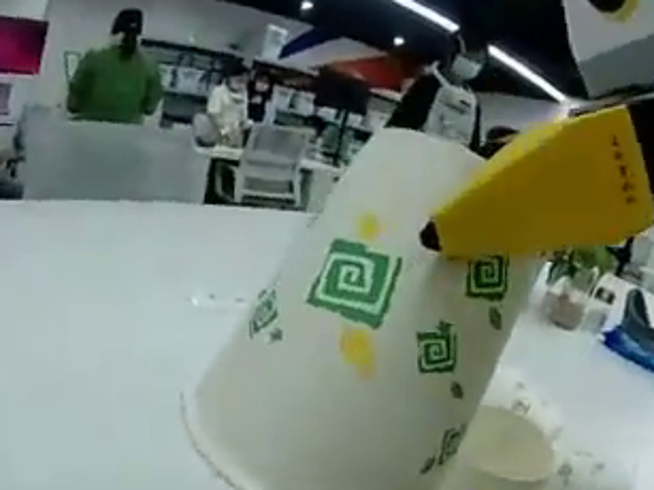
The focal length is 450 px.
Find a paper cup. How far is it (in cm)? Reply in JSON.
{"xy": [335, 403], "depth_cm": 8.4}
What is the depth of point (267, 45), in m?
5.053
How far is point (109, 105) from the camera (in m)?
1.920
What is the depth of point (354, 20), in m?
5.087
